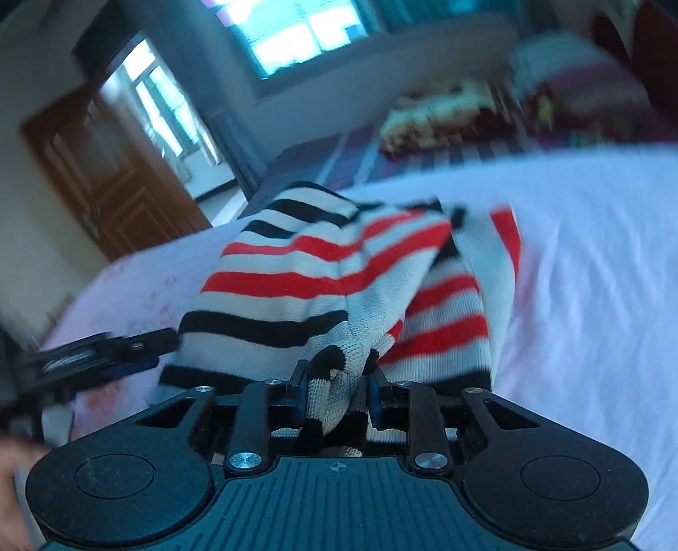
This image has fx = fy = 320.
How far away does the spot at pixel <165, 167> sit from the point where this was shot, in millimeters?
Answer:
2190 millimeters
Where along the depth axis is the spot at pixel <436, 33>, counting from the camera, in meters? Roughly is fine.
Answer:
1.12 meters
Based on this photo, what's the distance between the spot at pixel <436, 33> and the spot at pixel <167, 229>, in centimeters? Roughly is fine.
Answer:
228 centimeters
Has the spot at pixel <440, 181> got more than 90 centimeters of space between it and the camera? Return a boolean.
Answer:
false
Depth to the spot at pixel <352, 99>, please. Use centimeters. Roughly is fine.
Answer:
147 centimeters
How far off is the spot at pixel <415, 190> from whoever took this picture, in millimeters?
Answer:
376 millimeters
